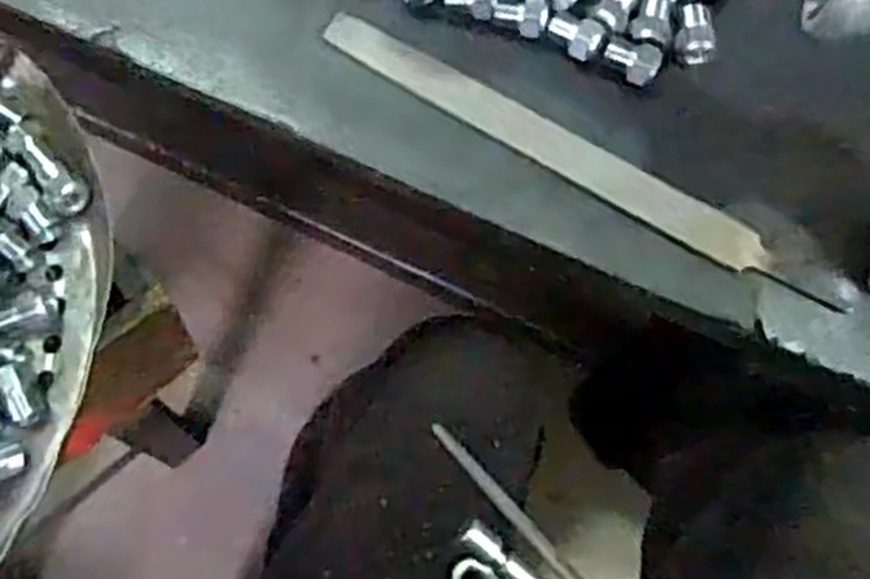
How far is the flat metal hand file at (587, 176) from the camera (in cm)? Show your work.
Opposite edges: (323, 34), (854, 295)
Real size ≈ 31.5 cm
Size in pixels = √((854 - 323)² + (295 - 34)²) = 592 px
Focal length ≈ 920 px
Depth = focal length × real size / size in pixels = 920 × 31.5 / 592 = 49.0 cm
